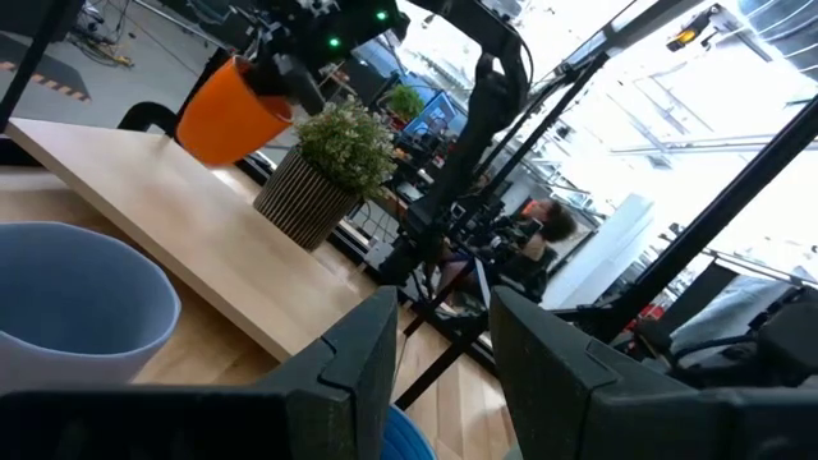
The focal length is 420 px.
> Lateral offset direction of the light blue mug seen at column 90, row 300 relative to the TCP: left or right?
The lateral correction needed for the light blue mug seen at column 90, row 300 is to the left.
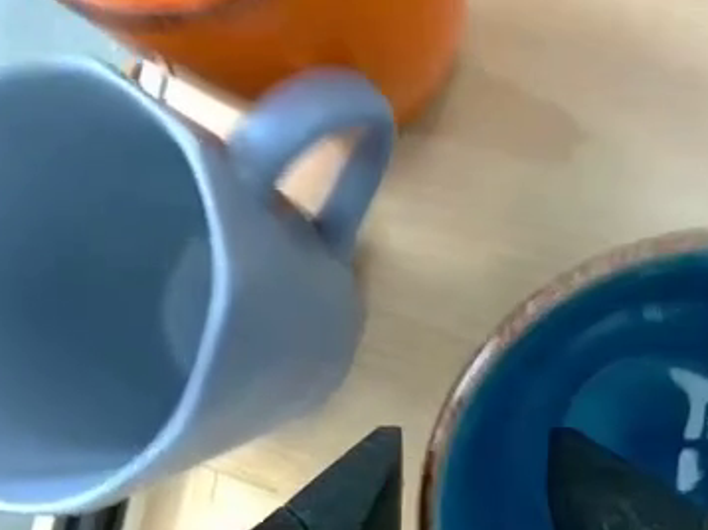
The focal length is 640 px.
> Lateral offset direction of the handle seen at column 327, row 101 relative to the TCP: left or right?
The lateral correction needed for the handle seen at column 327, row 101 is to the left.
